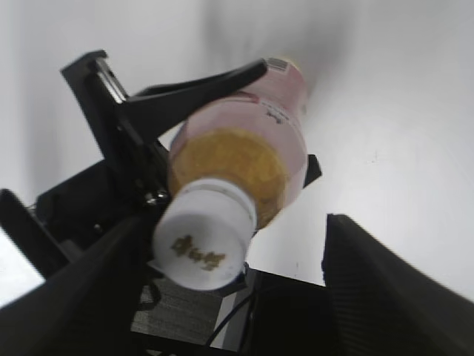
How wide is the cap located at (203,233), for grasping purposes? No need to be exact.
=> 3 centimeters
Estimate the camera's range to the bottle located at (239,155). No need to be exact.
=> 15 centimeters
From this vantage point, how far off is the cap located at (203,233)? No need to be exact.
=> 12 centimeters
